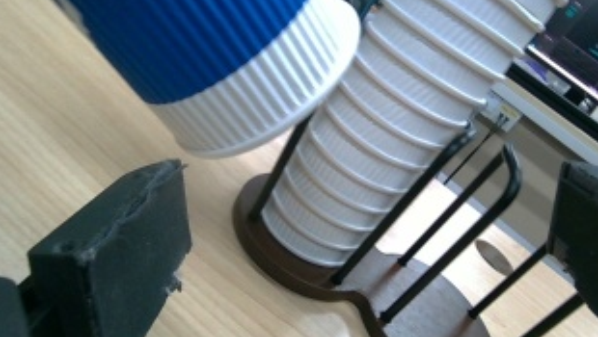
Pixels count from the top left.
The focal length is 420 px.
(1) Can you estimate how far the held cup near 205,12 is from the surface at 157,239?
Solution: approximately 2.3 inches
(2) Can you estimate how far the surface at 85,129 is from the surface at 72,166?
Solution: approximately 1.5 inches
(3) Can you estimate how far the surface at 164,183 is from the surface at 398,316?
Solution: approximately 8.5 inches
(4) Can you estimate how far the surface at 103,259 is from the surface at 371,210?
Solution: approximately 7.4 inches
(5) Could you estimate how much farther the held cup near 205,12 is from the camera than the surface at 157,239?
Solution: approximately 1.0 inches
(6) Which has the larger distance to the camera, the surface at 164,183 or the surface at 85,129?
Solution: the surface at 85,129
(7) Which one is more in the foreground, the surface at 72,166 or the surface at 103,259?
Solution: the surface at 103,259
